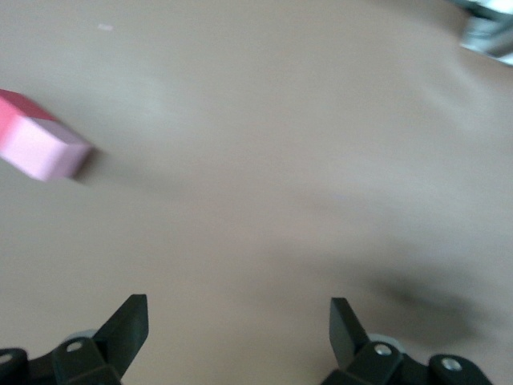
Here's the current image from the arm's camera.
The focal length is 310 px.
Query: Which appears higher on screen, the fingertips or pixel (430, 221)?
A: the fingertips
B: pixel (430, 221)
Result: B
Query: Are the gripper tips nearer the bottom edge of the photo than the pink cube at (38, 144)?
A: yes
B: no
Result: A
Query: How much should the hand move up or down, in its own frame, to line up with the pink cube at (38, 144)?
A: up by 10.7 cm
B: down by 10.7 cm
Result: A
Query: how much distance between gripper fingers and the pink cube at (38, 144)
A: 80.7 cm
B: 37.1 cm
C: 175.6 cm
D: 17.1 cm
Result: B
